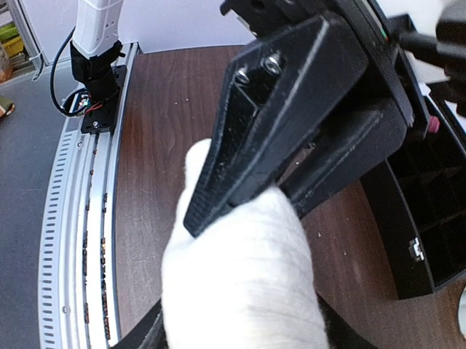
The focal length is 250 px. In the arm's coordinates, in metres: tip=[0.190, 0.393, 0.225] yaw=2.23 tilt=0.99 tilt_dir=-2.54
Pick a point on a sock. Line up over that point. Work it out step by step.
Sock: at (241, 283)
Going straight down, the gripper lands at: (240, 304)
Gap right in the picture ~ -0.003 m
Gap up in the picture ~ 0.004 m
Picture right, in the arm's axes = (cos(yaw), sin(yaw)) = (cos(2.23), sin(2.23)) = (-0.612, 0.790)
Picture up, in the arm's axes = (-sin(yaw), cos(yaw)) = (-0.790, -0.612)
Move = gap right * picture right + gap up * picture up = -0.003 * (-0.612, 0.790) + 0.004 * (-0.790, -0.612) = (-0.001, -0.005) m
Target = tip + move = (0.190, 0.393) + (-0.001, -0.005) = (0.189, 0.388) m
Length of the move = sqrt((-0.001)**2 + (-0.005)**2) = 0.005 m
Lined up to begin with (within 0.02 m)? 0.005 < 0.02, so yes
